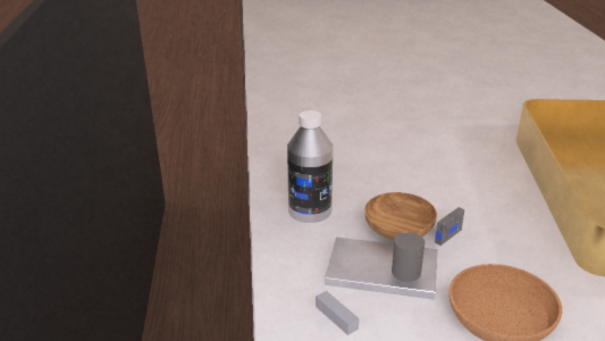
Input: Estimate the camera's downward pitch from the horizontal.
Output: 30°
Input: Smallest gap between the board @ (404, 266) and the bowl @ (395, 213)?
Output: 7 millimeters
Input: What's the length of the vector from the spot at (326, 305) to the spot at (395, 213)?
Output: 237 millimeters
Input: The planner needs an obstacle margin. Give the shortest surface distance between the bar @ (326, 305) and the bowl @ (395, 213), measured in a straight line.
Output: 136 millimeters
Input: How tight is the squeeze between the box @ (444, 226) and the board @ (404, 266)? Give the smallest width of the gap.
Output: 23 millimeters
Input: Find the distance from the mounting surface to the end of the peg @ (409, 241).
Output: 49 millimeters
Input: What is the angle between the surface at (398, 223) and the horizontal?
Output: 0°
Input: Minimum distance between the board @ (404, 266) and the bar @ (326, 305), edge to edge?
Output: 29 millimeters
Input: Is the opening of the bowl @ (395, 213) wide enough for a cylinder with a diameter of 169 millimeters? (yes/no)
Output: No
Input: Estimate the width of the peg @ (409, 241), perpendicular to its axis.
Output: 38 millimeters
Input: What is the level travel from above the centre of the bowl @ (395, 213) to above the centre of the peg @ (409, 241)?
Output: 110 millimeters
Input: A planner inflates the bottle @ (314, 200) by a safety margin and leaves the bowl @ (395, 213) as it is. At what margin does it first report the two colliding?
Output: 54 millimeters
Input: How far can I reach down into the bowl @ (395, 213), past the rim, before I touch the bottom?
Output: 26 millimeters
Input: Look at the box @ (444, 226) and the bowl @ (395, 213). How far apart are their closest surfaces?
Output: 6 millimeters
